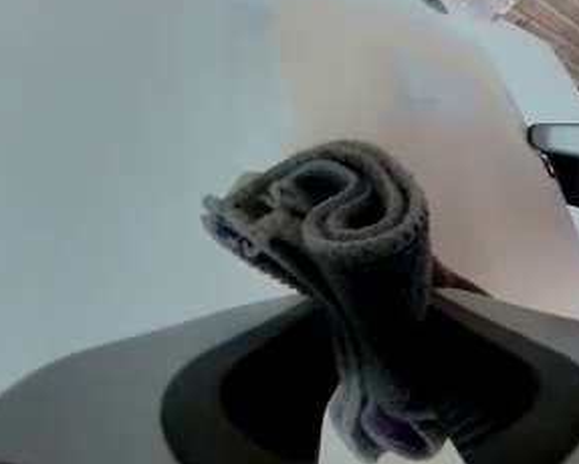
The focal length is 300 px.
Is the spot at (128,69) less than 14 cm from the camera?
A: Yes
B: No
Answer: B
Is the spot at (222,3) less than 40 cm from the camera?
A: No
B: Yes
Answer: B
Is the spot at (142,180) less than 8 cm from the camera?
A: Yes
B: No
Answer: B
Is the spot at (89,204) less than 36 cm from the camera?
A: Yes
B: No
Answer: A
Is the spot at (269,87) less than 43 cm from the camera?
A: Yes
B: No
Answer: A
